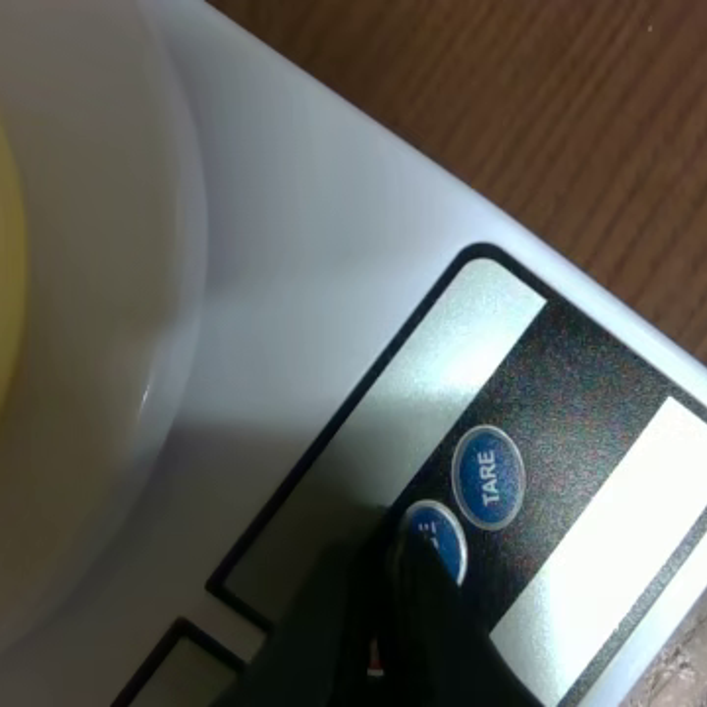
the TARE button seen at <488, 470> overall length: 1.5 centimeters
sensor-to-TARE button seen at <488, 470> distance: 9.6 centimeters
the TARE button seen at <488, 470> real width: 1.1 centimeters
